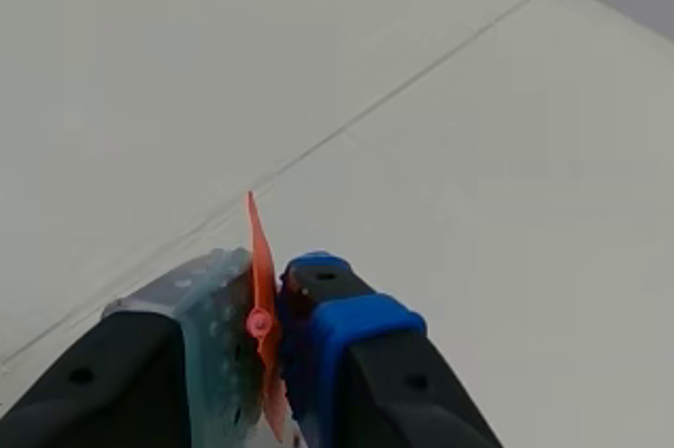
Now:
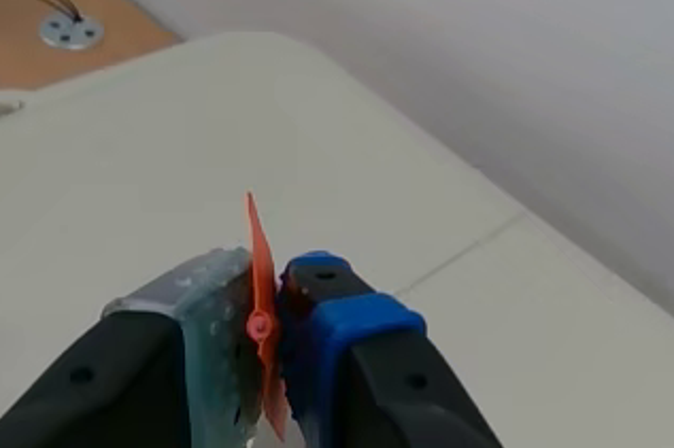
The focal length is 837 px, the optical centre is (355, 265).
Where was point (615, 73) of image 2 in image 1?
out of view
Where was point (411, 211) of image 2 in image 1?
out of view
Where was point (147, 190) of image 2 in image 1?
out of view
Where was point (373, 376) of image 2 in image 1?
on the gripper
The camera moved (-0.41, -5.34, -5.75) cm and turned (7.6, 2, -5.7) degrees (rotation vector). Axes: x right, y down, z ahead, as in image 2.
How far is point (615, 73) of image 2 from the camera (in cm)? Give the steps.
Match in image 1: out of view, so can't triangulate
Estimated depth ≈ 63.0 cm
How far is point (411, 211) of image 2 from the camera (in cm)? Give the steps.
Match in image 1: out of view, so can't triangulate
Estimated depth ≈ 54.1 cm
